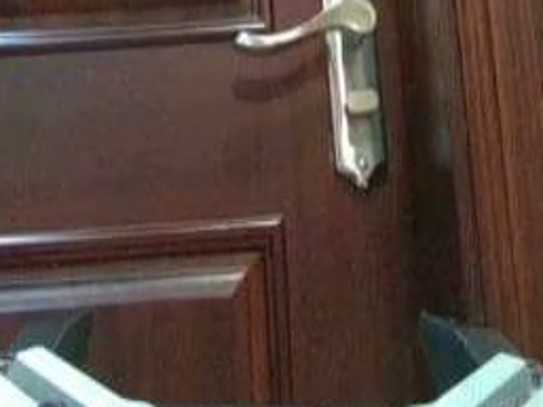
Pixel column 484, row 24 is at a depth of 53 centimetres.
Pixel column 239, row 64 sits 59 centimetres from the camera.
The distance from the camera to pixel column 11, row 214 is 56 centimetres.
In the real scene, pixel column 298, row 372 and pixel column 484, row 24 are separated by 25 centimetres, point to point.
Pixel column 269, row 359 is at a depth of 58 centimetres.
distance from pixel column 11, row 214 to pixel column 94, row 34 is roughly 13 centimetres
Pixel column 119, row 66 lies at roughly 58 centimetres from the camera.
